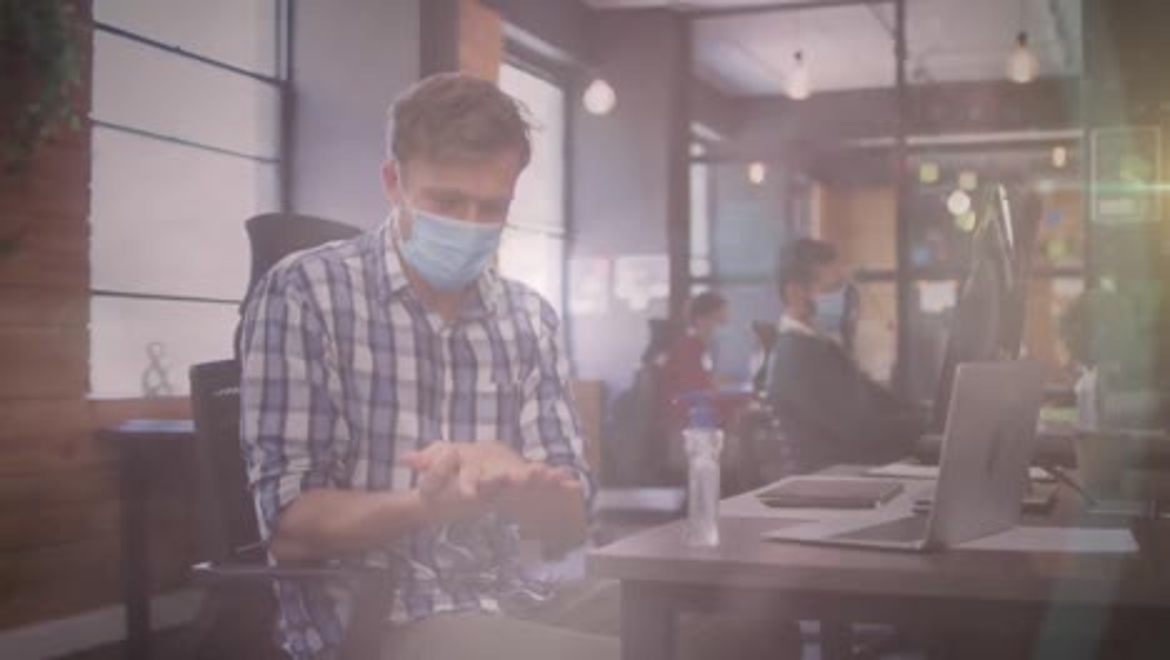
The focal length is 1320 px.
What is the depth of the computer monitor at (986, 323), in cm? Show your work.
Opposite edges: (992, 186), (941, 428)
Actual size ≈ 36.4 cm
Size in the image = √((992 - 941)² + (428 - 186)²) = 247 px
Distance from the camera = focal length × actual size / size in the image = 1320 × 36.4 / 247 = 194.5 cm
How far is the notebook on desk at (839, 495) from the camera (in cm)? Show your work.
Opposite edges: (759, 491), (898, 494)
Actual size ≈ 20.8 cm
Size in the image = √((898 - 759)² + (494 - 491)²) = 139 px
Distance from the camera = focal length × actual size / size in the image = 1320 × 20.8 / 139 = 197.5 cm
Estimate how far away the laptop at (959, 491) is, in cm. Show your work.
Opposite edges: (820, 544), (1030, 360)
Actual size ≈ 32.4 cm
Size in the image = √((1030 - 820)² + (544 - 360)²) = 279 px
Distance from the camera = focal length × actual size / size in the image = 1320 × 32.4 / 279 = 153.3 cm
